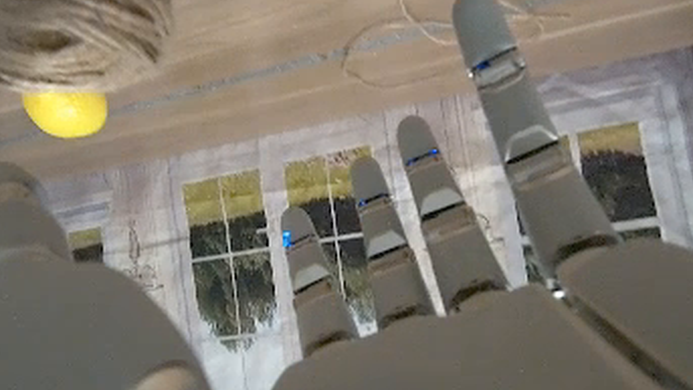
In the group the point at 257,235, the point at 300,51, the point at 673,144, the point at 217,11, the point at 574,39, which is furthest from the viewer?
the point at 257,235

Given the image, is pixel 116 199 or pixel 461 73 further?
pixel 116 199

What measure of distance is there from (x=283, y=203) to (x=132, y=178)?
30.4cm

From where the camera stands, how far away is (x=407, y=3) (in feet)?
1.20

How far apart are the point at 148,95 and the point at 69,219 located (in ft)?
1.68

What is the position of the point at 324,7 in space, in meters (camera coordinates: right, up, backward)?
(-0.018, 0.132, -0.350)

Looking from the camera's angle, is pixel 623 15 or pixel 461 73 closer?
pixel 623 15

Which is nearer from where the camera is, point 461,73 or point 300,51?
point 300,51

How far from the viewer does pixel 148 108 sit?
20.33 inches

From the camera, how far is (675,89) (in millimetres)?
623

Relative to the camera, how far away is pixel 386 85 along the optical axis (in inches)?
22.67

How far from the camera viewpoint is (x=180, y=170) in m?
0.79

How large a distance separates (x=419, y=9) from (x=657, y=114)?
43.0cm

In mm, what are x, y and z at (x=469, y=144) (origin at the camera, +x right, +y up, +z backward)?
(178, 67, -674)

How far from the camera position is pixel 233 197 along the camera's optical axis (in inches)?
29.84

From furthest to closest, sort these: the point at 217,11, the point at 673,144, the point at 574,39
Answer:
the point at 673,144
the point at 574,39
the point at 217,11

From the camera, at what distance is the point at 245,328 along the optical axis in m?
0.74

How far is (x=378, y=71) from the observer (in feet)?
1.70

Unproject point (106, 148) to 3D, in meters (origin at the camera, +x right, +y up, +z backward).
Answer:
(-0.364, 0.064, -0.661)

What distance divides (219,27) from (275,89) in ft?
0.56

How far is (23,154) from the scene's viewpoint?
623 mm

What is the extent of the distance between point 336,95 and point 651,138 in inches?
16.54

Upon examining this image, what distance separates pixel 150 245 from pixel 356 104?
1.476ft
